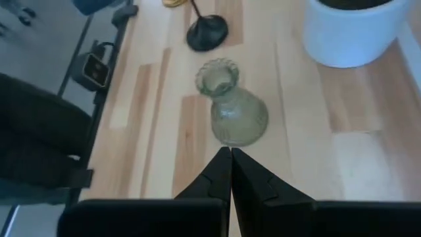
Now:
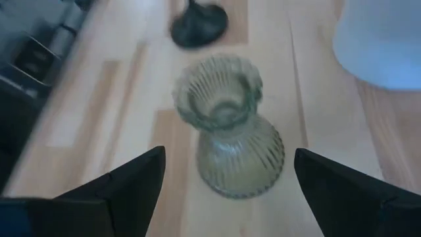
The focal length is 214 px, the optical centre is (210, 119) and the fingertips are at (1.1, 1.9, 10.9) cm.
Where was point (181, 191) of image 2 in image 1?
[202, 145]
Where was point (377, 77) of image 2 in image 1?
[331, 59]
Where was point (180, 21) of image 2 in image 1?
[193, 31]
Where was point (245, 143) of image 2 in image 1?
[239, 108]
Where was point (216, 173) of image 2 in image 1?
[223, 130]
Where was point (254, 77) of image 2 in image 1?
[234, 68]
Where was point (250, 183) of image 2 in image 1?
[245, 135]
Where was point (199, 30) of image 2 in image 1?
[207, 37]
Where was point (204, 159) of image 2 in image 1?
[215, 123]
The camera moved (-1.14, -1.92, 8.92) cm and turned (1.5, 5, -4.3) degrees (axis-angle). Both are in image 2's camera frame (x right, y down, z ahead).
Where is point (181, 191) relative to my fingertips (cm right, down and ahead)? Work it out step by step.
Match in image 1: (202, 145)
Lens distortion: small
With the camera's turn undone = (202, 145) rotated by (-1.5, -5, 4.3) degrees = (181, 150)
Parallax in y = 150 - 191 = -41 px
Pixels from centre = 150 - 119 = 31 px
Depth = (focal length × move down - pixels from centre × move ahead) / parallax = (214 × (-1.92) - 31 × 8.92) / (-41) = (-410.88 - 276.52) / (-41) = -687.4 / (-41) = 16.8 cm
Right of the camera = (x - centre x) × depth / focal length = (181 - 210) × 16.8 / 214 = -2.3 cm
Down from the camera = (y - centre y) × depth / focal length = (191 - 119) × 16.8 / 214 = 5.7 cm
Offset = (right, down, depth) - fingertips = (-2.3, 5.7, 16.8) - (1.1, 1.9, 10.9) = (-3.4, 3.8, 5.9) cm
Would the fingertips close on that exact spot? no
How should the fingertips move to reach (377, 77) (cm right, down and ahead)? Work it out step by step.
Match in image 1: (331, 59)
Lens distortion: small
With the camera's turn undone = (331, 59) rotated by (-1.5, -5, 4.3) degrees = (310, 76)
Parallax in x = 310 - 377 = -67 px
Pixels from centre = 310 - 210 = 100 px
Depth = (focal length × move right - pixels from centre × move ahead) / parallax = (214 × (-1.14) - 100 × 8.92) / (-67) = (-243.96 - 892) / (-67) = -1135.96 / (-67) = 17.0 cm
Right of the camera = (x - centre x) × depth / focal length = (377 - 210) × 17.0 / 214 = 13.3 cm
Down from the camera = (y - centre y) × depth / focal length = (77 - 119) × 17.0 / 214 = -3.3 cm
Offset = (right, down, depth) - fingertips = (13.3, -3.3, 17.0) - (1.1, 1.9, 10.9) = (12.2, -5.2, 6.1) cm
Would the fingertips close on that exact spot? no
